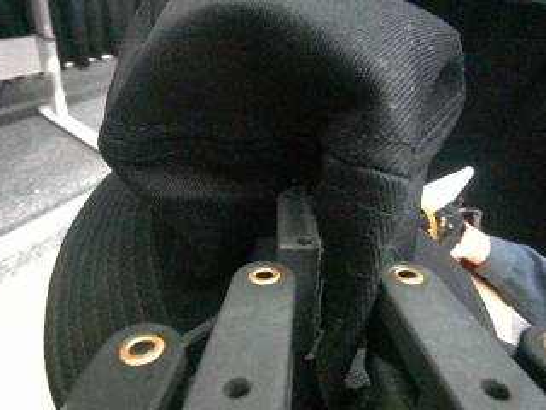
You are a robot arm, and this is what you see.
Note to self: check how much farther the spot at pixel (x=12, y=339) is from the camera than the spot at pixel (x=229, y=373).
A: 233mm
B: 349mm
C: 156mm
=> B: 349mm
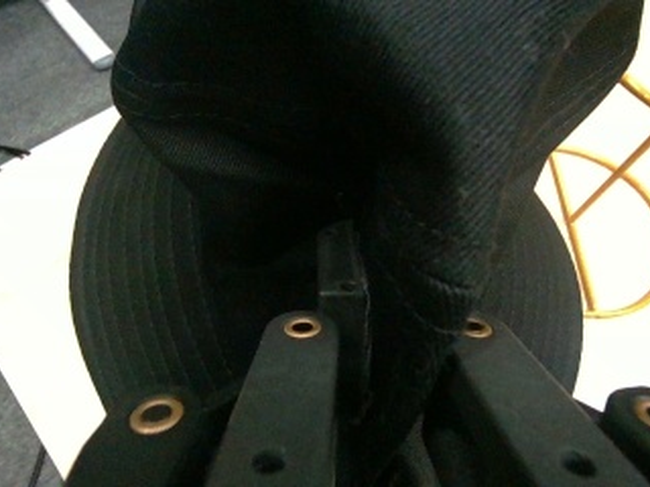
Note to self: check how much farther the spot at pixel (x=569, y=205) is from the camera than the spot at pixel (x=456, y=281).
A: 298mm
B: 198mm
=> A: 298mm
